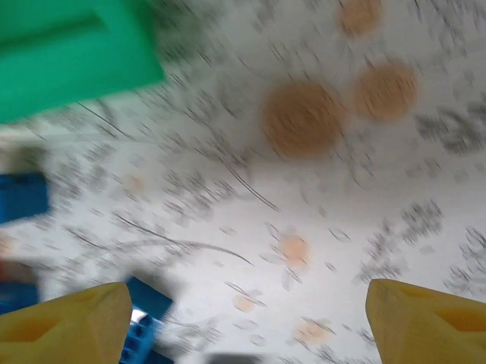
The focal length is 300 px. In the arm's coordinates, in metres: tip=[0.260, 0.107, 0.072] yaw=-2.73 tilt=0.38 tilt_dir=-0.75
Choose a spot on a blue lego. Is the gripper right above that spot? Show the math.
Blue lego: at (24, 193)
Where the gripper would land: (266, 238)
Error right in the picture ~ -0.124 m
Error up in the picture ~ 0.026 m
Picture right, in the arm's axes = (cos(yaw), sin(yaw)) = (cos(-2.73), sin(-2.73)) = (-0.916, -0.400)
Picture up, in the arm's axes = (-sin(yaw), cos(yaw)) = (0.400, -0.916)
Move = error right * picture right + error up * picture up = -0.124 * (-0.916, -0.400) + 0.026 * (0.400, -0.916) = (0.124, 0.026) m
New position = tip + move = (0.260, 0.107) + (0.124, 0.026) = (0.384, 0.133) m
Length of the move = sqrt(0.124**2 + 0.026**2) = 0.127 m
Lined up (within 0.02 m)? 0.127 >= 0.02, so no
